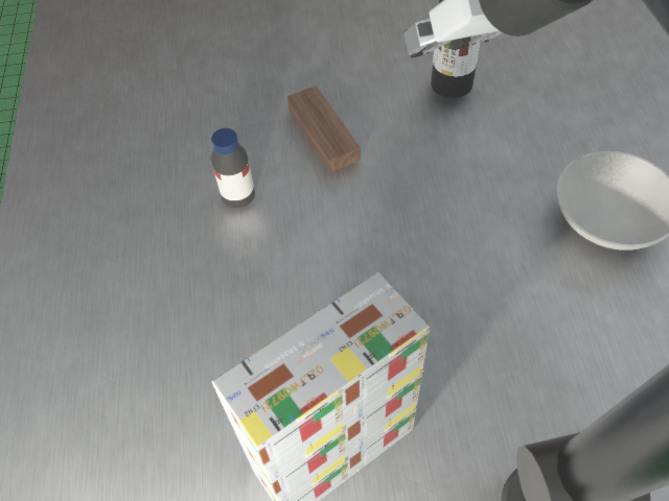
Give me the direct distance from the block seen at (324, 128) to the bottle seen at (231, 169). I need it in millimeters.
roughly 160 mm
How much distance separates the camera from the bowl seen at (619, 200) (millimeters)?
roughly 854 mm
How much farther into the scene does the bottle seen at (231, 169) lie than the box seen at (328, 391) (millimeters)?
roughly 325 mm
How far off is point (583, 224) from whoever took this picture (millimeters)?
roughly 836 mm
